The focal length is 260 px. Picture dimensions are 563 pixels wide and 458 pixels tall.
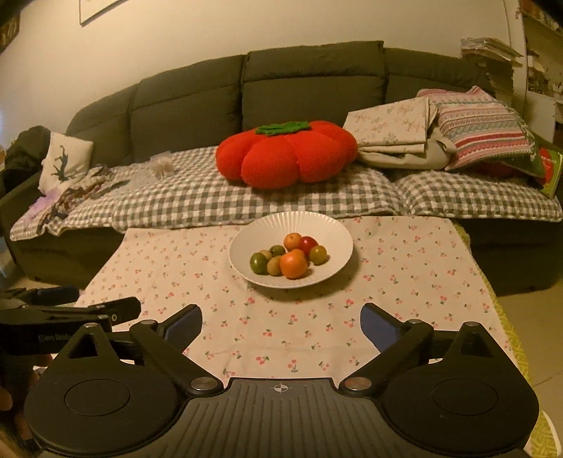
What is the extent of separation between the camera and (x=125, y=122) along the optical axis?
1.03 metres

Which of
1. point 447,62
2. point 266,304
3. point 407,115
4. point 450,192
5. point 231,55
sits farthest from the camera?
point 231,55

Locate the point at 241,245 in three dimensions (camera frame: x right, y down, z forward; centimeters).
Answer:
(-7.3, 0.2, 46.9)

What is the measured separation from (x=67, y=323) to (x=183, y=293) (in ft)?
1.05

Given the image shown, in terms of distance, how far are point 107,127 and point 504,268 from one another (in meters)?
1.78

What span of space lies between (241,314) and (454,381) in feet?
1.17

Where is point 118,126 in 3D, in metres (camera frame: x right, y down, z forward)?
(-0.820, -0.587, 1.027)

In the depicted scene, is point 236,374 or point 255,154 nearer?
point 236,374

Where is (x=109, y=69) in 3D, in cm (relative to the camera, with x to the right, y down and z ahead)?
(-102.4, -102.9, 104.0)

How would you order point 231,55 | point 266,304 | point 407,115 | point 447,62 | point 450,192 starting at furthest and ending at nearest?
1. point 231,55
2. point 447,62
3. point 407,115
4. point 450,192
5. point 266,304

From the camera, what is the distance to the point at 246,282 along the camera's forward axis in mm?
436

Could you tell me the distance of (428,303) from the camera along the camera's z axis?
13.57 inches

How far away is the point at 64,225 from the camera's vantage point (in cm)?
67.0

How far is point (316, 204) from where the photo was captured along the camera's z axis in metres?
0.56

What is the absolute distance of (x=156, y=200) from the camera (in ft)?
2.03

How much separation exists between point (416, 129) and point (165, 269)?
0.70m

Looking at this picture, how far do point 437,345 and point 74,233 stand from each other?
97.0 cm

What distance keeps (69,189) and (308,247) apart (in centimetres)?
103.1

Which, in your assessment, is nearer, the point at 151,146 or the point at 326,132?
the point at 326,132

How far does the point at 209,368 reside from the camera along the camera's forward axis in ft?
1.01

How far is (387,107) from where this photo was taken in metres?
0.71

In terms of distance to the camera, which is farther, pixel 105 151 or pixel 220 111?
pixel 105 151

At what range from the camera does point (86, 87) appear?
1084 mm
